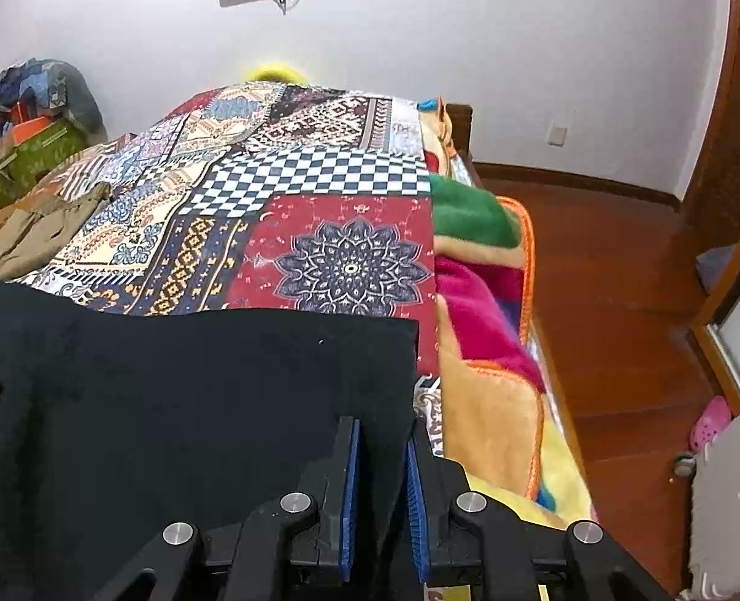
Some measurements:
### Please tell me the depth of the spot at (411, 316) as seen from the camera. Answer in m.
0.274

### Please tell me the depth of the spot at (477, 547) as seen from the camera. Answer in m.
0.063

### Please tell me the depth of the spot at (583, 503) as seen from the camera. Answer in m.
0.243

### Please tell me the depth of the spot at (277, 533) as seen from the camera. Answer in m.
0.064

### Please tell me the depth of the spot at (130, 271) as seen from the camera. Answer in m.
0.310

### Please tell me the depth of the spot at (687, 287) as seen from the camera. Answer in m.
1.093

